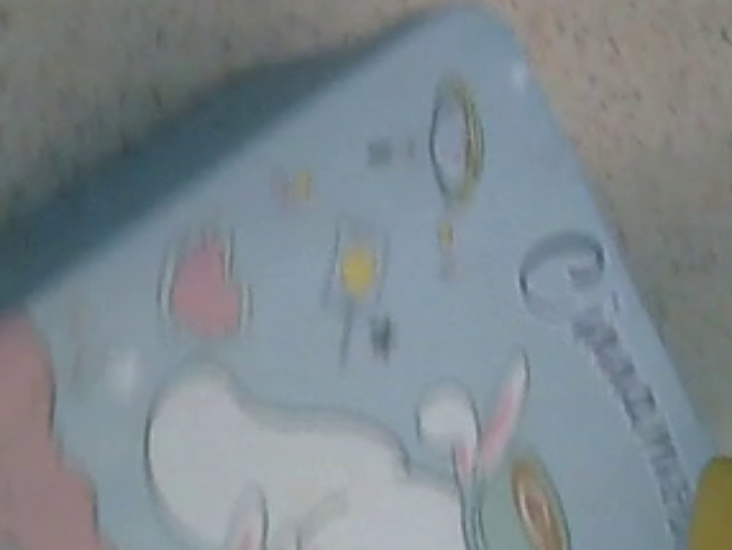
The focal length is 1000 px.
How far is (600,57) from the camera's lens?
1.009 ft

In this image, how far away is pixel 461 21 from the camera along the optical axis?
0.180 meters

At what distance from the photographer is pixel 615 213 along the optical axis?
314mm

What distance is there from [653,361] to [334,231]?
0.275 feet

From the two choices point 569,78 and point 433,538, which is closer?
point 433,538

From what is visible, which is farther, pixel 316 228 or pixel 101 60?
pixel 101 60

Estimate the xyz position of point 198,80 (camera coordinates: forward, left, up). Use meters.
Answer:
(0.232, 0.040, 0.046)

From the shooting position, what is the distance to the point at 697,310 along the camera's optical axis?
0.338m

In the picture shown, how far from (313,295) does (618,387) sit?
0.075 meters

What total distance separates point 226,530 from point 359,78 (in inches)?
3.00

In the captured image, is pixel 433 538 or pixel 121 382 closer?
pixel 121 382

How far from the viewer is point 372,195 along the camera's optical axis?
171 millimetres

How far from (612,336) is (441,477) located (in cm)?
4.9

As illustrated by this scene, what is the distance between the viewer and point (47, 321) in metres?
0.141

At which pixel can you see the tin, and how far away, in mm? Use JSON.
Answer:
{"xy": [369, 423], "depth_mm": 174}

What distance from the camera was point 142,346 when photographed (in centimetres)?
14.9

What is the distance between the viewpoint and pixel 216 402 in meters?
0.157

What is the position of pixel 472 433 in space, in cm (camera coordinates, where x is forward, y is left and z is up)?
(18.7, -1.9, -2.8)
